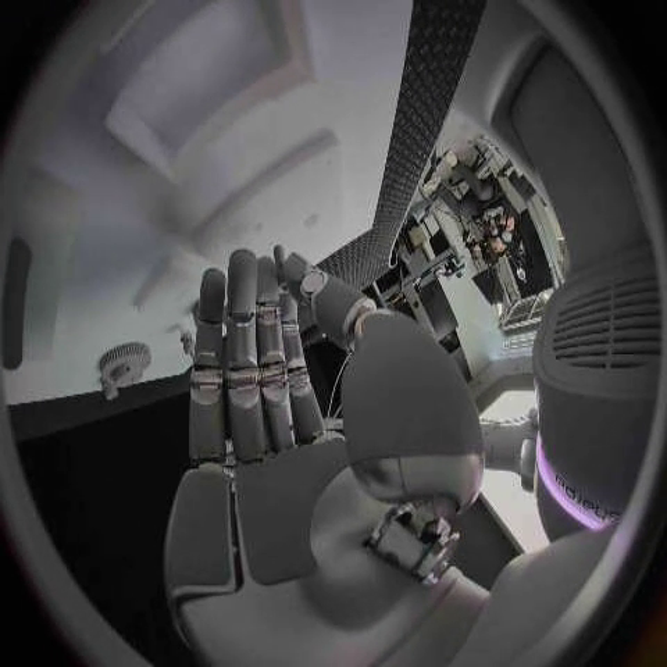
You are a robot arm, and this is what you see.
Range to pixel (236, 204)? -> About 9.9 centimeters
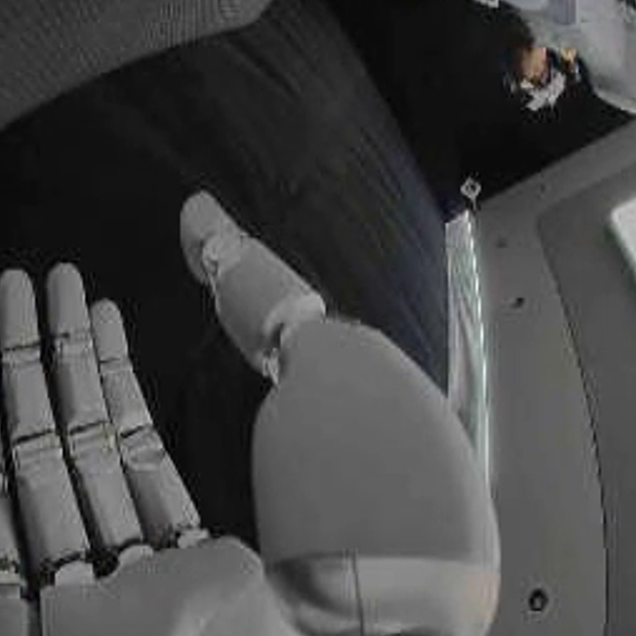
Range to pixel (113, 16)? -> About 24.9 centimeters
